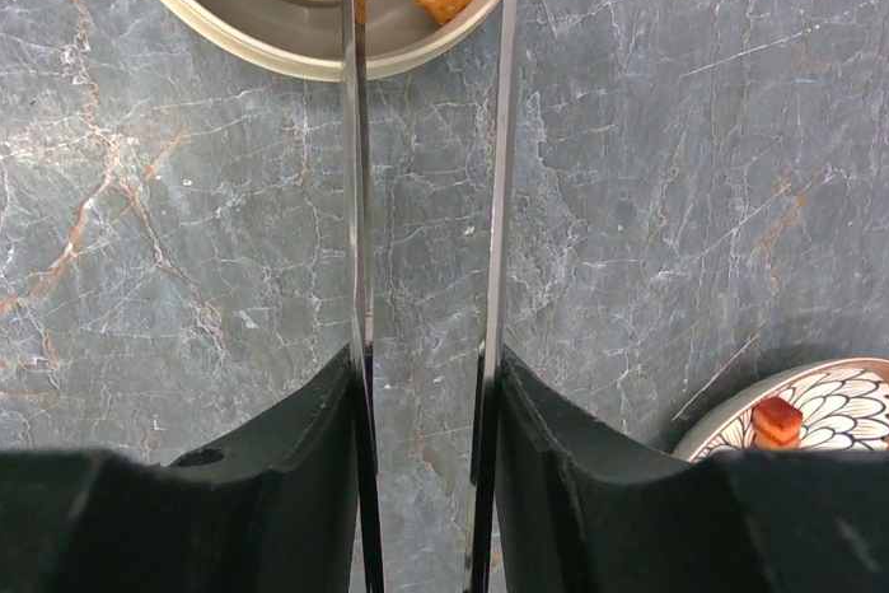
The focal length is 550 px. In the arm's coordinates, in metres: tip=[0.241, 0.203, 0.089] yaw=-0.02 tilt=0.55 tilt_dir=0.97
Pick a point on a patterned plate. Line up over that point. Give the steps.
Patterned plate: at (856, 396)
Spot straight below the gripper: (363, 249)
Offset right in the picture ≈ 0.299 m
Offset up in the picture ≈ -0.124 m
Picture right, in the arm's axes = (cos(yaw), sin(yaw)) = (cos(-0.02), sin(-0.02)) = (1.000, -0.020)
Picture up, in the arm's axes = (-sin(yaw), cos(yaw)) = (0.020, 1.000)
Move = offset right * picture right + offset up * picture up = 0.299 * (1.000, -0.020) + (-0.124) * (0.020, 1.000) = (0.297, -0.130) m
Goal = tip + move = (0.241, 0.203) + (0.297, -0.130) = (0.538, 0.073) m
Length of the move = sqrt(0.297^2 + (-0.130)^2) = 0.324 m
Lined up before the move (within 0.02 m)? 0.324 >= 0.02, so no
